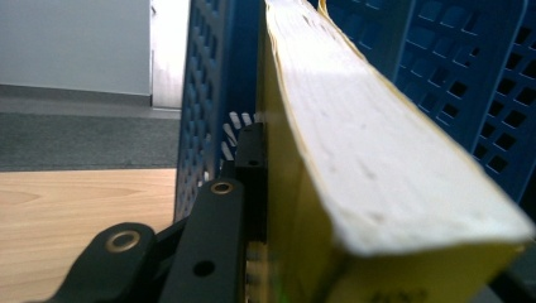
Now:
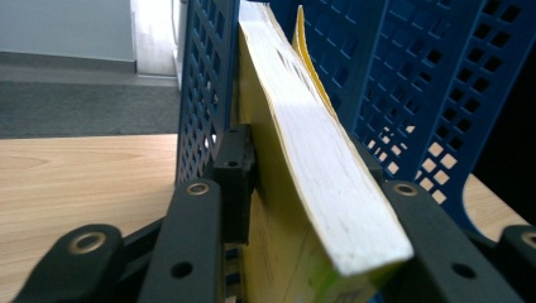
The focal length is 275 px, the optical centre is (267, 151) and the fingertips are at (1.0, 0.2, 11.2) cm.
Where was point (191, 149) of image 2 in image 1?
[190, 182]
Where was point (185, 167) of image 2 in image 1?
[181, 206]
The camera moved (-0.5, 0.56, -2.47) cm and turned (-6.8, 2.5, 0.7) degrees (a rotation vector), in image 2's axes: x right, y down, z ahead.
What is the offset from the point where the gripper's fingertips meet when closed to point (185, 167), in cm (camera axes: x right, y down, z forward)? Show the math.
Same point in image 1: (181, 206)
Lens distortion: small
Without the rotation = (181, 206) rotated by (6.8, -2.5, -0.7) degrees = (170, 174)
Parallax in x = 170 - 185 = -15 px
Pixels from centre = 170 - 267 = -97 px
Depth = (focal length · move right - pixels from centre · move ahead) / parallax = (275 · (-0.5) - (-97) · (-2.47)) / (-15) = (-137.5 - 239.59) / (-15) = -377.09 / (-15) = 25.1 cm
Right of the camera = (x - centre x) · depth / focal length = (185 - 267) · 25.1 / 275 = -7.5 cm
Down from the camera = (y - centre y) · depth / focal length = (167 - 151) · 25.1 / 275 = 1.5 cm
From the fingertips = (right, down, depth) - fingertips = (-7.5, 1.5, 25.1) - (1.0, 0.2, 11.2) = (-8.5, 1.3, 13.9) cm
Between the fingers? no
